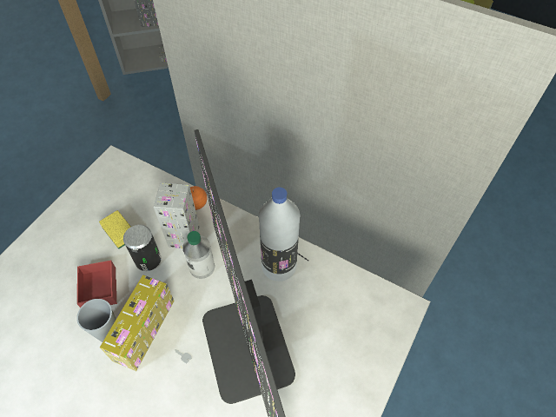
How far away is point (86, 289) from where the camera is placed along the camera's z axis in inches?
47.29

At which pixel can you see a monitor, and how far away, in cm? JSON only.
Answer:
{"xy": [230, 330], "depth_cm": 113.7}

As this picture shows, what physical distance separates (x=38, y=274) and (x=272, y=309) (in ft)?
1.940

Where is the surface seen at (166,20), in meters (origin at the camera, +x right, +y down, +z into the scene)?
(-0.320, -0.539, 1.411)

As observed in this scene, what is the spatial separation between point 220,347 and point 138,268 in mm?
295

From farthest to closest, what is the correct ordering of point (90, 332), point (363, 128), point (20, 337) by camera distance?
point (363, 128) > point (20, 337) > point (90, 332)

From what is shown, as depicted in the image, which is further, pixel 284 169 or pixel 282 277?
pixel 284 169

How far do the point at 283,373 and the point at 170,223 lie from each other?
432mm

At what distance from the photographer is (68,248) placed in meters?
1.270

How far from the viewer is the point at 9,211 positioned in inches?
93.82

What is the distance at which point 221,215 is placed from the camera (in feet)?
2.583

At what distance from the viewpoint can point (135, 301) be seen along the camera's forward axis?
108.2 cm

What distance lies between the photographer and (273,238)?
41.29 inches

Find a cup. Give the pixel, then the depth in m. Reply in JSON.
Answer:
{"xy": [95, 318], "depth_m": 1.119}

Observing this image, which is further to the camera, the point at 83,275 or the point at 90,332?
the point at 83,275

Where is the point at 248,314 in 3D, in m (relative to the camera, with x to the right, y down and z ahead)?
(-0.041, 0.149, 0.696)

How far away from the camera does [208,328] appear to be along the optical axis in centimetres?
113.9

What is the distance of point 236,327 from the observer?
114.0 cm

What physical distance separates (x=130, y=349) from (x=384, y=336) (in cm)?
56.4
